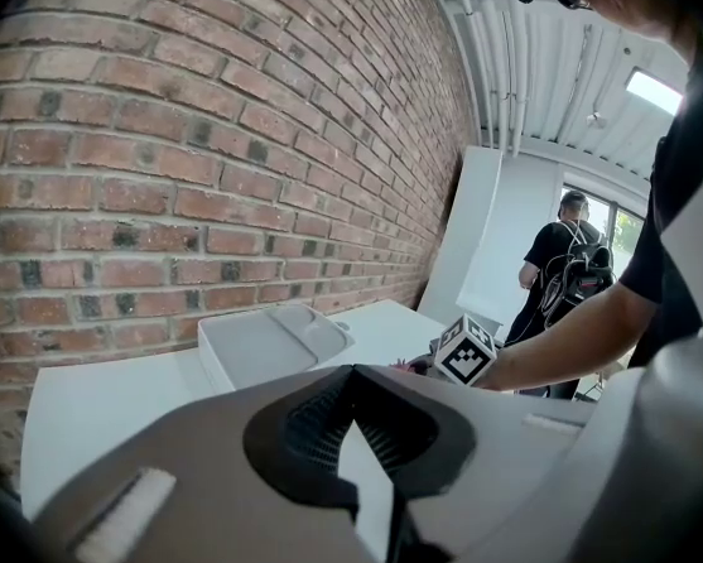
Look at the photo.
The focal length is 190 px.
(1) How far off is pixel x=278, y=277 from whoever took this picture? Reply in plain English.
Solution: Relative to the camera, pixel x=278, y=277 sits at a depth of 44.0 cm.
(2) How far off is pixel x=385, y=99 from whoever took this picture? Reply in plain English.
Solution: Relative to the camera, pixel x=385, y=99 sits at a depth of 45.1 cm.
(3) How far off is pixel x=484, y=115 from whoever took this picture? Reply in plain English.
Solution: Relative to the camera, pixel x=484, y=115 sits at a depth of 138.1 cm.
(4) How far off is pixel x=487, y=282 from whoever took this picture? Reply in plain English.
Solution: Relative to the camera, pixel x=487, y=282 sits at a depth of 205.7 cm.
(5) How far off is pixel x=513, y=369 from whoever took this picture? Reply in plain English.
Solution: Relative to the camera, pixel x=513, y=369 sits at a depth of 22.1 cm.
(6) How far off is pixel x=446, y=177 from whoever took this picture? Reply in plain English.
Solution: Relative to the camera, pixel x=446, y=177 sits at a depth of 111.5 cm.
